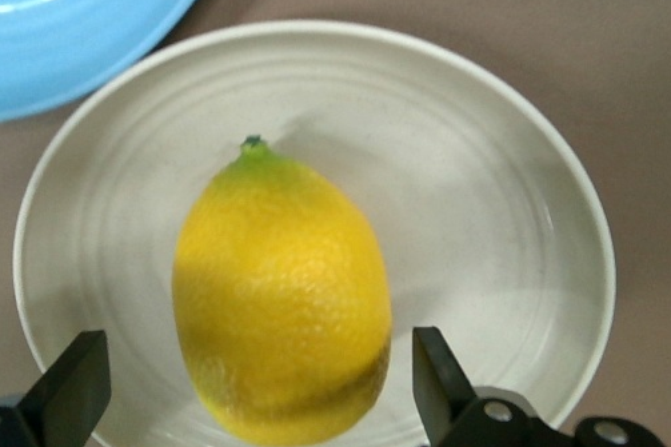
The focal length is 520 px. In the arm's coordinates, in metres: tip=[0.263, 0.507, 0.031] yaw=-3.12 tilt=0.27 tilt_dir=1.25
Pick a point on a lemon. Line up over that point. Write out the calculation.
Lemon: pixel (282, 300)
Where the gripper would land: (262, 335)
Offset right in the picture ≈ 0.009 m
Offset up in the picture ≈ 0.028 m
Picture right, in the arm's axes = (cos(yaw), sin(yaw)) = (cos(-3.12), sin(-3.12)) = (-1.000, -0.022)
Picture up, in the arm's axes = (-sin(yaw), cos(yaw)) = (0.022, -1.000)
Move = offset right × picture right + offset up × picture up = 0.009 × (-1.000, -0.022) + 0.028 × (0.022, -1.000) = (-0.008, -0.028) m
Goal = tip + move = (0.263, 0.507) + (-0.008, -0.028) = (0.255, 0.479) m
Distance to move = √((-0.008)² + (-0.028)²) = 0.029 m
Lined up before moving (within 0.02 m)? 0.029 ≥ 0.02, so no
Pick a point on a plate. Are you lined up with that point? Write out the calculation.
Plate: pixel (507, 212)
Where the gripper would land: (262, 335)
Offset right in the picture ≈ 0.079 m
Offset up in the picture ≈ 0.032 m
Picture right, in the arm's axes = (cos(yaw), sin(yaw)) = (cos(-3.12), sin(-3.12)) = (-1.000, -0.022)
Picture up, in the arm's axes = (-sin(yaw), cos(yaw)) = (0.022, -1.000)
Move = offset right × picture right + offset up × picture up = 0.079 × (-1.000, -0.022) + 0.032 × (0.022, -1.000) = (-0.078, -0.034) m
Goal = tip + move = (0.263, 0.507) + (-0.078, -0.034) = (0.185, 0.473) m
Distance to move = √((-0.078)² + (-0.034)²) = 0.085 m
Lined up (within 0.02 m)? 0.085 ≥ 0.02, so no
